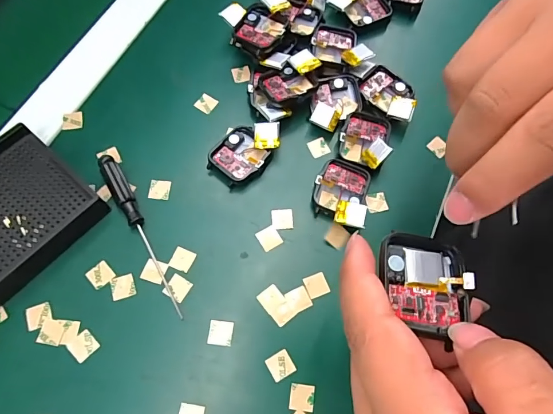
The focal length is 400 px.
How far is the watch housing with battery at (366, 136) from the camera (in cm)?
31.3
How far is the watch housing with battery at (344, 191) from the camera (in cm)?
29.8
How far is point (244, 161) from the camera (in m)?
0.298
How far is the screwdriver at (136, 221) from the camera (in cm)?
28.3
